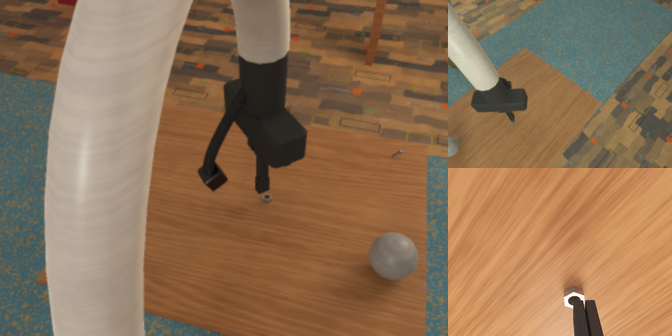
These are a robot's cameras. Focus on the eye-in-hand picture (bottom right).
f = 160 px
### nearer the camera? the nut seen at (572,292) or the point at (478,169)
the point at (478,169)

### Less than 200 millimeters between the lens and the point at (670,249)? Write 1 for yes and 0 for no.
1

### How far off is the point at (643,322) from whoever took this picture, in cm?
12.6 centimeters

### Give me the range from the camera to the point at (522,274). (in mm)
103 millimeters

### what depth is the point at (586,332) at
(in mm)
68 millimeters

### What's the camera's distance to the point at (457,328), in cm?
12.6 centimeters

